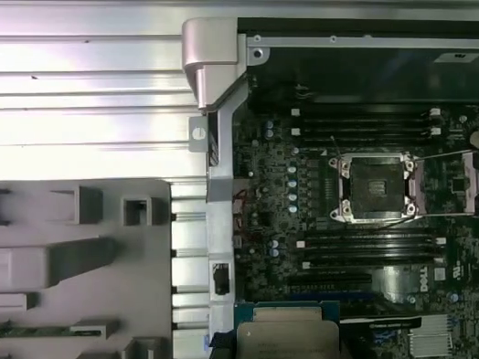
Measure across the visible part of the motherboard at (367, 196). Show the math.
Physical size ≈ 25.0 cm
Endpoints: (367, 110), (369, 344)
Size in pixels = √((369 - 367)² + (344 - 110)²) = 234 px
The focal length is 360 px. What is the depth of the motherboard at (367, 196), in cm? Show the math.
Distance from the camera = focal length × physical size / size in pixels = 360 × 25.0 / 234 = 38.5 cm
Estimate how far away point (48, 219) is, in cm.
38.1
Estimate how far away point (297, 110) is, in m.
0.369
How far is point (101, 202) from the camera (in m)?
0.386
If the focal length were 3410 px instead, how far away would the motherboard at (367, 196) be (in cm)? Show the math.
Distance from the camera = focal length × physical size / size in pixels = 3410 × 25.0 / 234 = 364.3 cm
